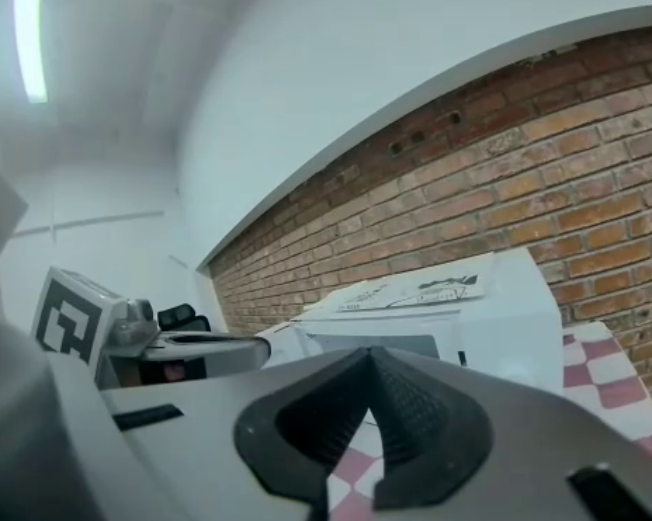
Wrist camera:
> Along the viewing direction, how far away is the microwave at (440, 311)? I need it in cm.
22.0 centimetres
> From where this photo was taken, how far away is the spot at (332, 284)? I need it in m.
0.891 metres
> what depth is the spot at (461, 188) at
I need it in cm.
45.9 centimetres
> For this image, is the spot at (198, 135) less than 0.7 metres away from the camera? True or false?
false
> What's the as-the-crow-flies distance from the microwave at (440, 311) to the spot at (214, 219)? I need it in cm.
152.4 centimetres
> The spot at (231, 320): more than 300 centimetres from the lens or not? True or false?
false
